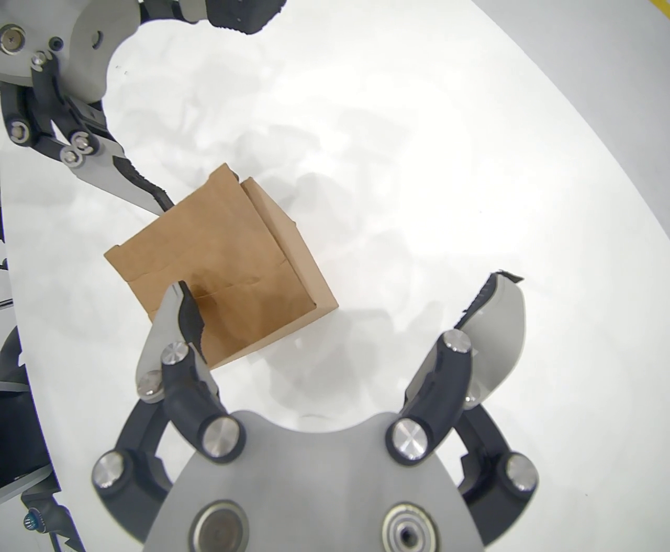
Question: Estimate depth: the spot at (359, 114). [inches] Format: JSON
Answer: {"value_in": 8.7}

Question: Please tell me the depth of the spot at (261, 292) as seen from the camera. [inches] Format: JSON
Answer: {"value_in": 4.7}

Question: Would you say the spot at (65, 444) sits under 18 inches away from the camera? Format: JSON
Answer: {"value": true}

Question: Out of the spot at (327, 343) and the spot at (154, 33), which is closer in? Format: JSON
Answer: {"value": "spot at (327, 343)"}

Question: Is the spot at (257, 357) at less than 4 inches from the camera? Format: JSON
Answer: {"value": false}

Question: What is the distance between the camera and the spot at (521, 522) in inches? Format: JSON
Answer: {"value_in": 6.1}

